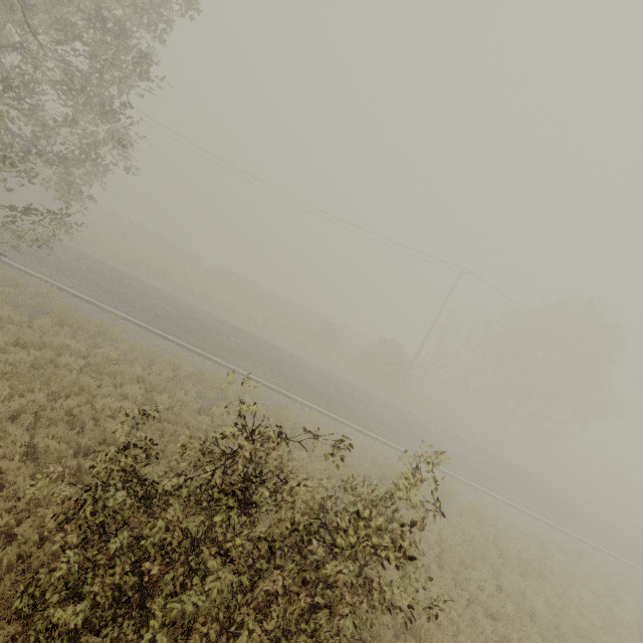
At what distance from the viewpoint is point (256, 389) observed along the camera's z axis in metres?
15.6

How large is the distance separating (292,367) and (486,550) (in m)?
12.7

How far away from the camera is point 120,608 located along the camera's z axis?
4.73 meters

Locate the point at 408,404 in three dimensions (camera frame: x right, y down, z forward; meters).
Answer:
(6.99, 6.66, 25.84)

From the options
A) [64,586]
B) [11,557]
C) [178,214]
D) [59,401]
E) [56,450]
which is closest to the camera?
[64,586]

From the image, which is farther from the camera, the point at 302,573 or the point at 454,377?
the point at 454,377

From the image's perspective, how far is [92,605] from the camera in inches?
205

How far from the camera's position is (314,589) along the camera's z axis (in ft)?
16.7

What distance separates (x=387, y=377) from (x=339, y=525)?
25238mm

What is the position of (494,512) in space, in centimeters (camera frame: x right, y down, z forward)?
(794, 877, 1473)

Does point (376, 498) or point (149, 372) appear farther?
point (149, 372)

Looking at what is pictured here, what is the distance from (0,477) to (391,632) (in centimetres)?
876

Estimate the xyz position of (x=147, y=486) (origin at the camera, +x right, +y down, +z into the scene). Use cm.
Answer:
(-250, 237, 462)

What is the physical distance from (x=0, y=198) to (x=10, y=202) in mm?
810

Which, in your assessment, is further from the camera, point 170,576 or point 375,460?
point 375,460

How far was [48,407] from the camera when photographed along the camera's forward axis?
27.9ft

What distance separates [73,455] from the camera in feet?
26.0

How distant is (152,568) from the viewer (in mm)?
4605

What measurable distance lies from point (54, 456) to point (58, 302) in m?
9.91

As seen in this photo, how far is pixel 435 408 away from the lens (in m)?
27.9

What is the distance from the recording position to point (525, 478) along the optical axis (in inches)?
855

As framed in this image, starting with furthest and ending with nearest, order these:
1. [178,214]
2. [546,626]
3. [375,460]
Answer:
[178,214] → [375,460] → [546,626]
